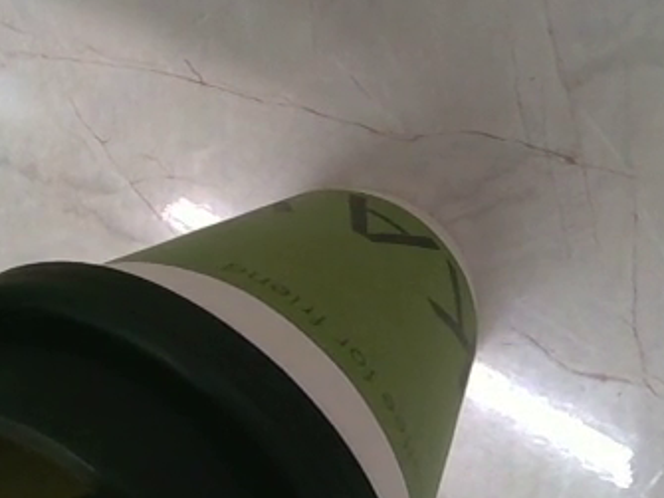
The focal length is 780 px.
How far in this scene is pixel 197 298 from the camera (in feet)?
0.332

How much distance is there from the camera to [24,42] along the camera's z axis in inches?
8.88

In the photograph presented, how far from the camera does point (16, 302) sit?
10.0 cm

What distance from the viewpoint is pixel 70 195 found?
0.774 ft

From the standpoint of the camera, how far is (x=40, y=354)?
0.098 metres

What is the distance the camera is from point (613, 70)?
0.170 metres

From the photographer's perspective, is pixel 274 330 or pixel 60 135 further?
pixel 60 135

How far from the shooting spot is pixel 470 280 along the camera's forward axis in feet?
0.643

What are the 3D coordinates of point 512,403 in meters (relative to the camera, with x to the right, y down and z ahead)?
(0.046, 0.040, 0.202)

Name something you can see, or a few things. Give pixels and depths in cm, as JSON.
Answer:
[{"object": "round black lid", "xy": [159, 443], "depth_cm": 8.8}]

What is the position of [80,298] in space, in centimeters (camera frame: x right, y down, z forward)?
(-3.2, 0.6, 9.7)

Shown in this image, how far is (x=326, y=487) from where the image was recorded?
91 millimetres

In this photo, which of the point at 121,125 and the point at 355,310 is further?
the point at 121,125

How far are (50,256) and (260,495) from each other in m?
0.179

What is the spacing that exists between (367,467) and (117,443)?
3.1 centimetres

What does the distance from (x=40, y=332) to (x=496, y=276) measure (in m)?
0.122

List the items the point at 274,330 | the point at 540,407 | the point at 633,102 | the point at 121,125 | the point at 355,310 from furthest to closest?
the point at 121,125, the point at 540,407, the point at 633,102, the point at 355,310, the point at 274,330
